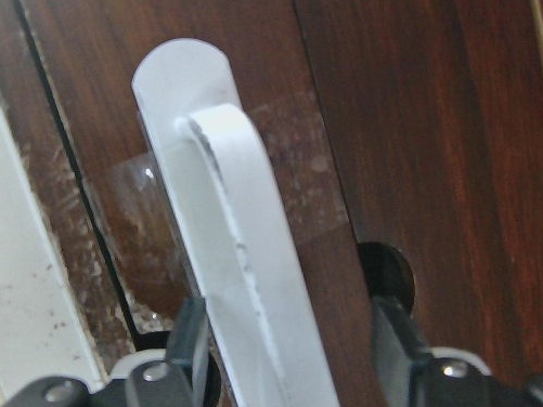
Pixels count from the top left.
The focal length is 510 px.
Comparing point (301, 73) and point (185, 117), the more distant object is point (301, 73).
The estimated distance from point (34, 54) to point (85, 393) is 9.1 cm.
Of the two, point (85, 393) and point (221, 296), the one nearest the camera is point (85, 393).
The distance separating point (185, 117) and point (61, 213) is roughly 4.6 cm.
